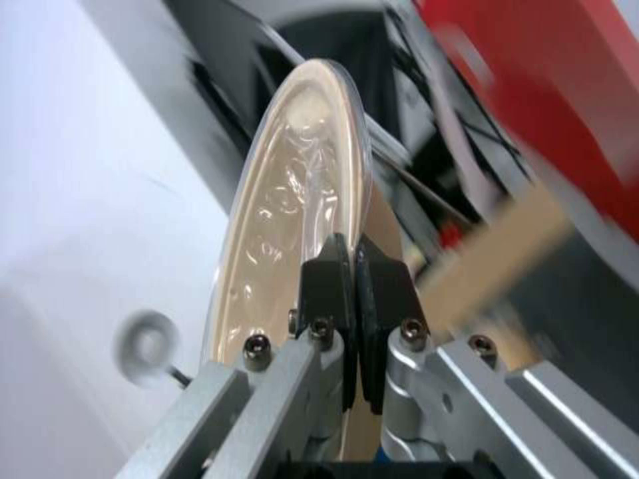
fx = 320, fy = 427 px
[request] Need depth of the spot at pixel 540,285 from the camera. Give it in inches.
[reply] 19.2in.
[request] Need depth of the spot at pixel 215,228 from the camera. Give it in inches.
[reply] 37.9in.
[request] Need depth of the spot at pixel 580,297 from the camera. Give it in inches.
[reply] 16.0in.
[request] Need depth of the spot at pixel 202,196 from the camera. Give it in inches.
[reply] 37.4in.
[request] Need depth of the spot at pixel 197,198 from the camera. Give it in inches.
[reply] 37.2in.
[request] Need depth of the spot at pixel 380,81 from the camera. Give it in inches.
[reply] 51.3in.
